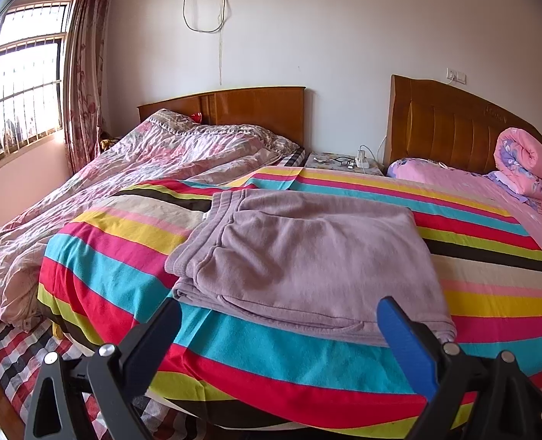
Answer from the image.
Estimate how far from the lens the spot at 230,155 is. Answer in mm. Tell me briefly. About 1241 millimetres.
Can you tell how far the spot at 195,174 is from the camera in mm? Answer in a sentence. That's 1049 millimetres.
In this picture, how far from the camera is the spot at 79,242 in mm? Answer in a sentence. The depth is 349 millimetres.
